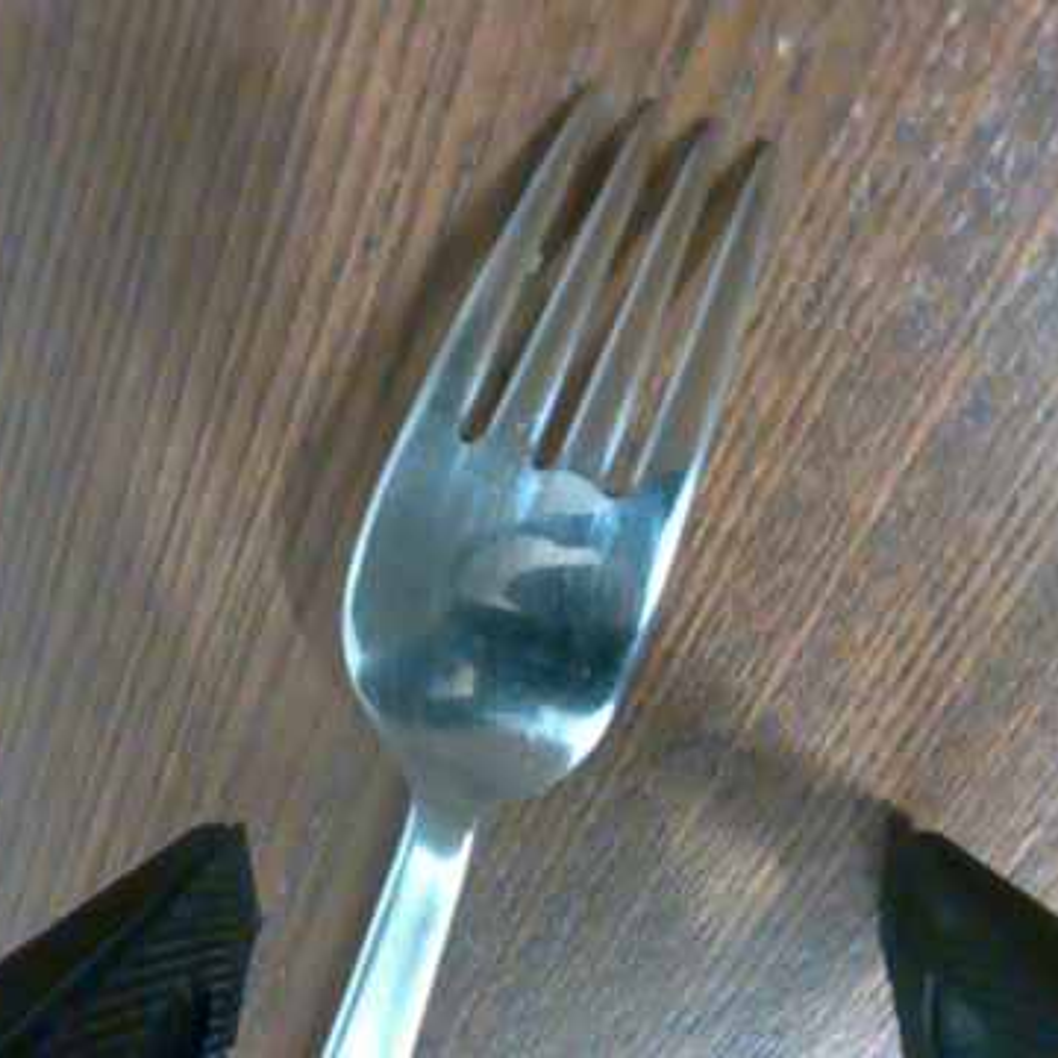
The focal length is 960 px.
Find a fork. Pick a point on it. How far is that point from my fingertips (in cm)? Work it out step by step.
Where the fingertips would meet: pixel (556, 876), depth ≈ 9.5 cm
Fork: pixel (512, 559), depth ≈ 9.7 cm
Forward = object depth − fingertip depth = 9.7 − 9.5 = 0.2 cm
Right of the fingertips ≈ -0.4 cm
Down from the fingertips ≈ -3.1 cm
Distance = √(forward² + right² + down²) = √(0.2² + (-0.4)² + (-3.1)²) = 3.1 cm
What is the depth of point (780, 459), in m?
0.090
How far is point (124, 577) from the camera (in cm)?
11.1
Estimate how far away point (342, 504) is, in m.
0.102
